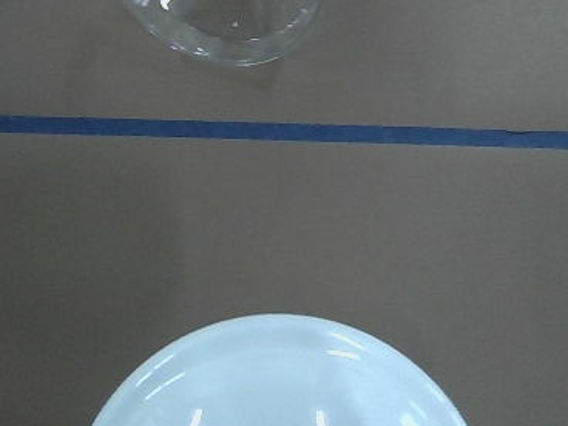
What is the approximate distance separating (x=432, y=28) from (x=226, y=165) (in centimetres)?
14.0

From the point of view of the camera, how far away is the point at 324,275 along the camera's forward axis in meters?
0.38

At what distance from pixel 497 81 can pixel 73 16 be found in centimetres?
24.1

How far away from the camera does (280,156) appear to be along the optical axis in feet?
1.28

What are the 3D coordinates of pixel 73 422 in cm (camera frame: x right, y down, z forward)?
(-10.9, 10.8, 36.7)

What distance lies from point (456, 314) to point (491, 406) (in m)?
0.05

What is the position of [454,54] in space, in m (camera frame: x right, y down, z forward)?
(0.094, -0.088, 0.403)

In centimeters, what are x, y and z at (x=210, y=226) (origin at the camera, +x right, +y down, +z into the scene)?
(-3.9, 0.7, 38.4)

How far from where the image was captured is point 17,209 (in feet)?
1.25

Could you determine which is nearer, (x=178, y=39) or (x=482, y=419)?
(x=482, y=419)

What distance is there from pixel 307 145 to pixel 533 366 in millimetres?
163

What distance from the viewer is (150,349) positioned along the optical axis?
37.4 centimetres

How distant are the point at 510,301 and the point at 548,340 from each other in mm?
27

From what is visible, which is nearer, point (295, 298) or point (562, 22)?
point (295, 298)

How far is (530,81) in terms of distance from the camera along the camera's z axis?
1.319ft

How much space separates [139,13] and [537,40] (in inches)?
8.81

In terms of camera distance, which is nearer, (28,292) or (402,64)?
(28,292)

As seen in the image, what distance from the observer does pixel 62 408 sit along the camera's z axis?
36.7 centimetres

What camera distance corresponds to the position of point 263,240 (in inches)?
15.11

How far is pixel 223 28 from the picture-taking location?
401 mm

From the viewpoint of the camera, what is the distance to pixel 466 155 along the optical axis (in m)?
0.40
